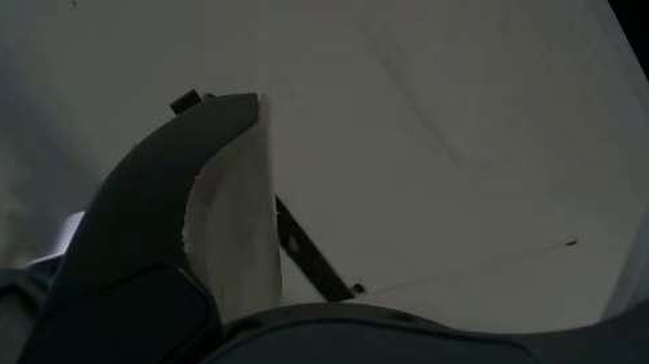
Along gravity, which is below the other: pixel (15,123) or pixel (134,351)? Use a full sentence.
The one that's lower is pixel (15,123).
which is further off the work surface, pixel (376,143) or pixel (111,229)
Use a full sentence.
Of pixel (376,143) and pixel (111,229), pixel (111,229) is higher.
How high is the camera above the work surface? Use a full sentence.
The camera is 21.4 centimetres above the work surface.
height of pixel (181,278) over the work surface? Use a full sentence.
Pixel (181,278) is 17.1 centimetres above the work surface.
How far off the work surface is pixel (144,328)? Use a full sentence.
Relative to the work surface, the height of pixel (144,328) is 17.9 centimetres.
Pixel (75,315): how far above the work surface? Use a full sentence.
Pixel (75,315) is 18.0 centimetres above the work surface.
